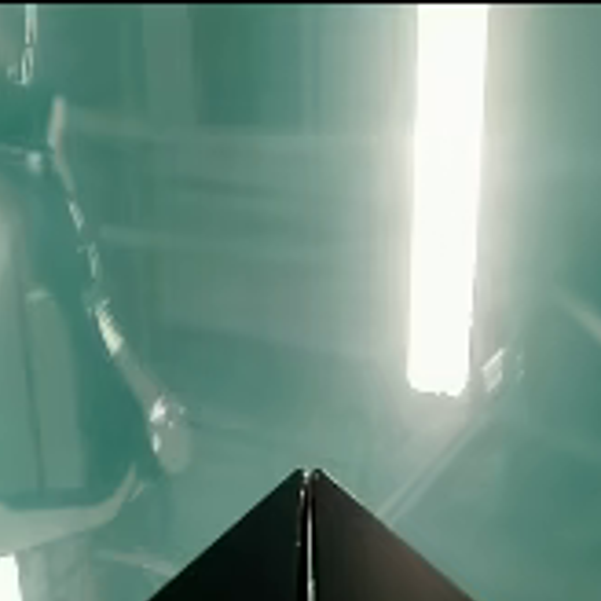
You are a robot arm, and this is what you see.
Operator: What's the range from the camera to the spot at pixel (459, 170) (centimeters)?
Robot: 23.2 centimeters.
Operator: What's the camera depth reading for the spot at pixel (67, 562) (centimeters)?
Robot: 35.9 centimeters.
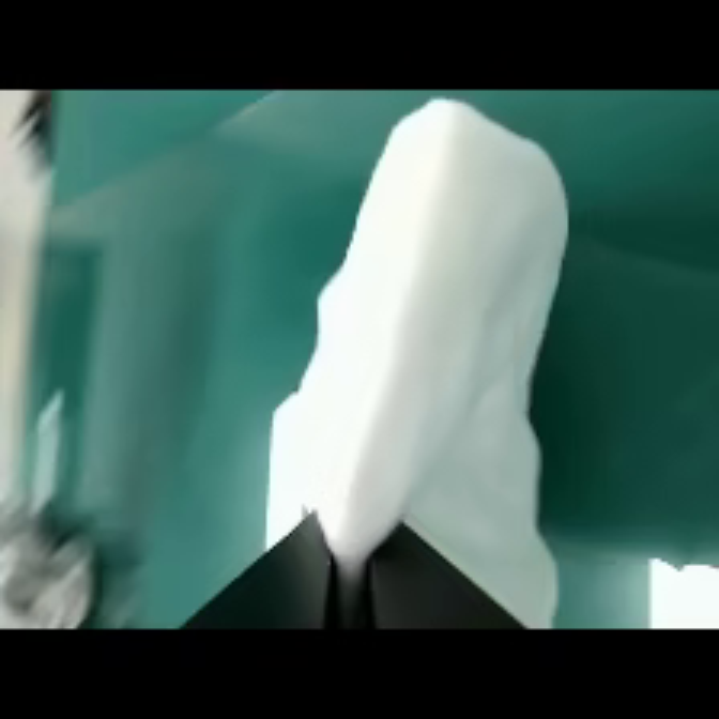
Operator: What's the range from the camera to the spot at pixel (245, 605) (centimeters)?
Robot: 11.5 centimeters.
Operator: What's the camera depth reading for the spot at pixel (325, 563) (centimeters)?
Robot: 13.7 centimeters.
